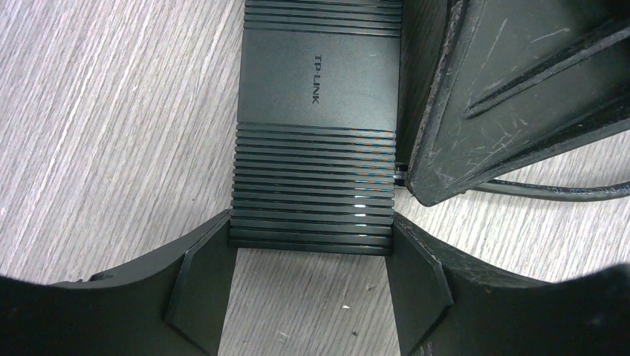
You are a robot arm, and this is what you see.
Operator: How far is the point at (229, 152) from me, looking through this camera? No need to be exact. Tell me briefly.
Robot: Measured from the camera, the point at (229, 152) is 15 cm away.
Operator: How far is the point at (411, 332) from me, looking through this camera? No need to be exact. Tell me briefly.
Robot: Measured from the camera, the point at (411, 332) is 10 cm away.
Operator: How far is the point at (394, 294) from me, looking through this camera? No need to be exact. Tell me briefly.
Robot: Measured from the camera, the point at (394, 294) is 12 cm away.
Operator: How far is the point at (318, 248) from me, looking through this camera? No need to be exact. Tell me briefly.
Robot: Measured from the camera, the point at (318, 248) is 12 cm away.
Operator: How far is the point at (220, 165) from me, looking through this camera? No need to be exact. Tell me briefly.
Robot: Measured from the camera, the point at (220, 165) is 15 cm away.
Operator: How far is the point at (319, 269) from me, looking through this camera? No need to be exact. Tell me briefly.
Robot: Measured from the camera, the point at (319, 269) is 15 cm away.
